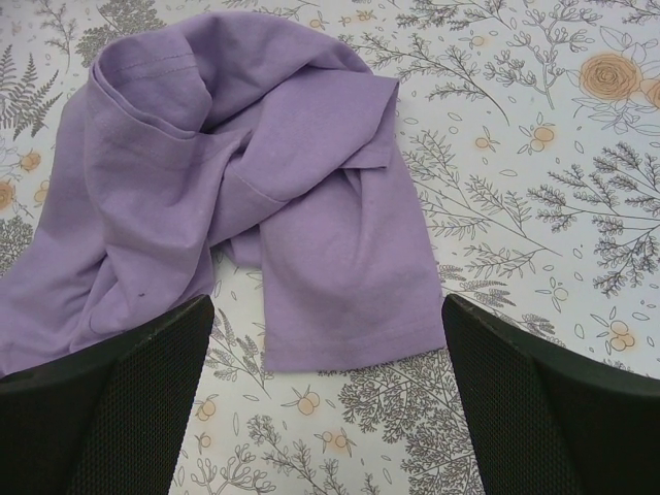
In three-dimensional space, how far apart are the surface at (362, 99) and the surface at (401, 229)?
8.7 centimeters.
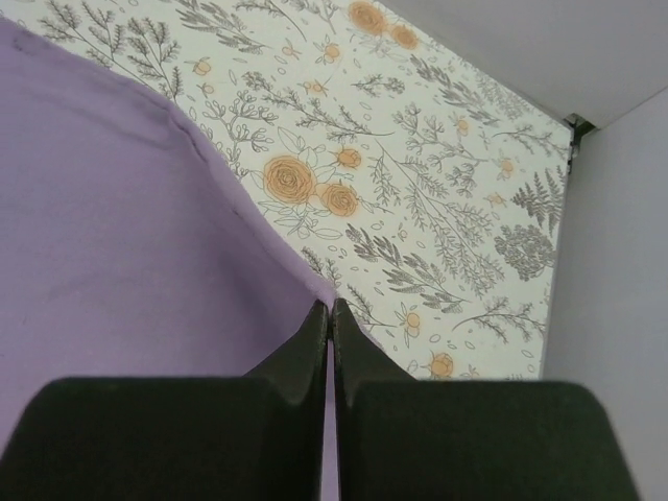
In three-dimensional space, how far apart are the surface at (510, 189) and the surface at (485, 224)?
5.5 centimeters.
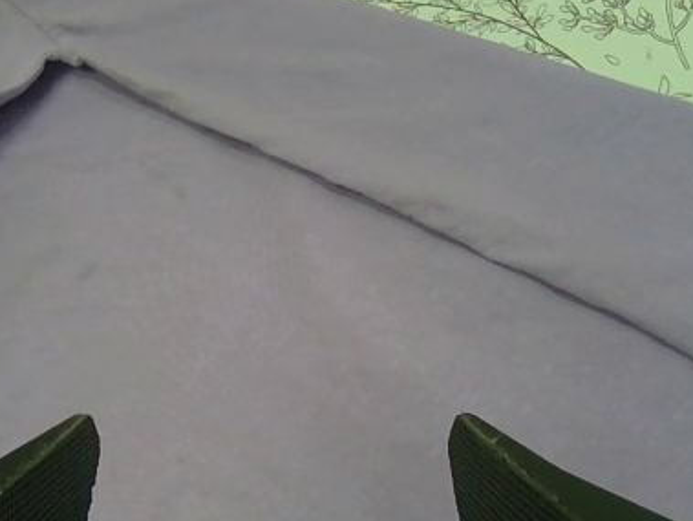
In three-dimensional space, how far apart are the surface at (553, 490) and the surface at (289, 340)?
19.7 centimeters.
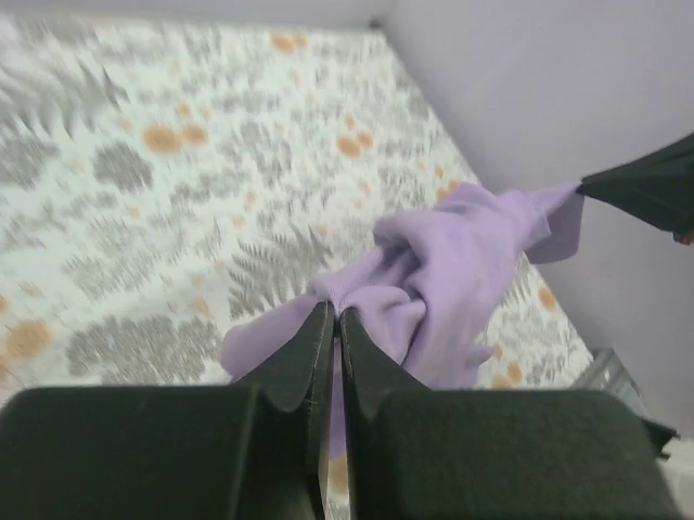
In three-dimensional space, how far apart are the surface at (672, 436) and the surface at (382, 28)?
82.0 centimeters.
